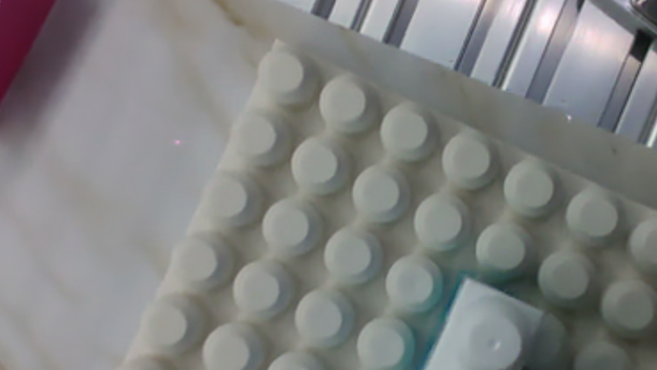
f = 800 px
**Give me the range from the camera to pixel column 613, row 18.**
15.8 inches, roughly.

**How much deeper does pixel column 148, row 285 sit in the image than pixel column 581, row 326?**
2.3 inches, approximately.

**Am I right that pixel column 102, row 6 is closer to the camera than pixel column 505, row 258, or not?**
No

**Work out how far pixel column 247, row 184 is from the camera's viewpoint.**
Pixel column 247, row 184 sits about 15.0 inches away.

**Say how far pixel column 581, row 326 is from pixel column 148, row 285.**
Around 8.5 inches, point to point.

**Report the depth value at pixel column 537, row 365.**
Its depth is about 14.1 inches.

